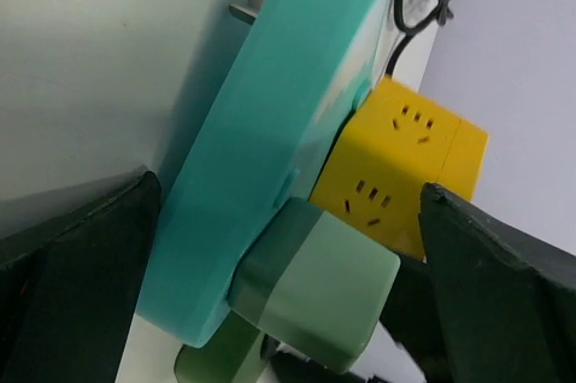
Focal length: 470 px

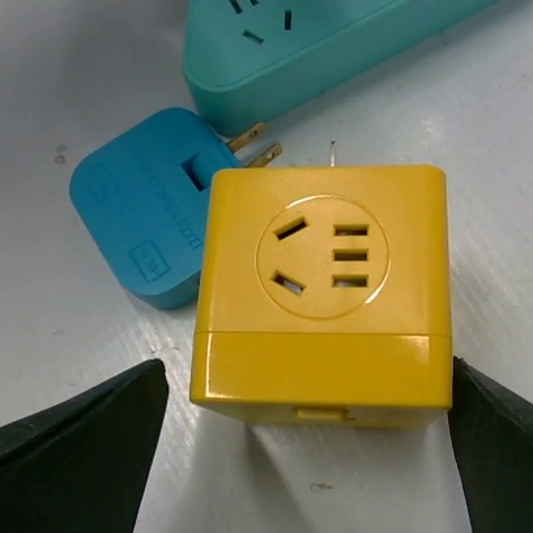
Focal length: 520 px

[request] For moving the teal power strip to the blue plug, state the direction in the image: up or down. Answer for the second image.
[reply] Down.
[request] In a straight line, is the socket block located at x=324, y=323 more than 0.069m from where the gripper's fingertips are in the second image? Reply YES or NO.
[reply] NO.
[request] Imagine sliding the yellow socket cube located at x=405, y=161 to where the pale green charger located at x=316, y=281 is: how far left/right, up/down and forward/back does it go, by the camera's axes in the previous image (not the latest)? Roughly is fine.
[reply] Left 0.04m, down 0.04m, back 0.04m.
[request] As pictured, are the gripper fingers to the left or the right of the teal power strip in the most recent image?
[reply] Right.
